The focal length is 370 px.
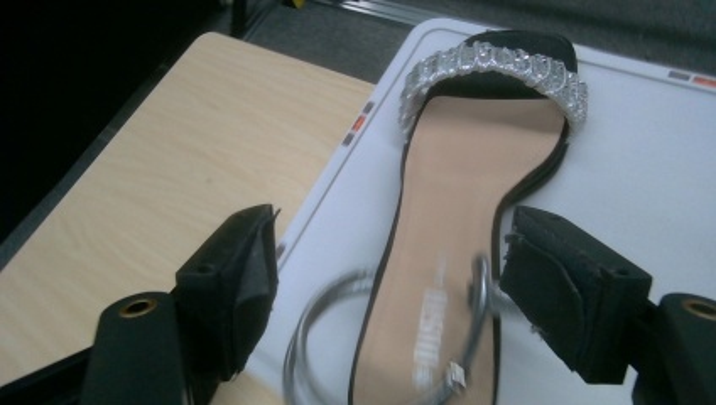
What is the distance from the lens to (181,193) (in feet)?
1.402
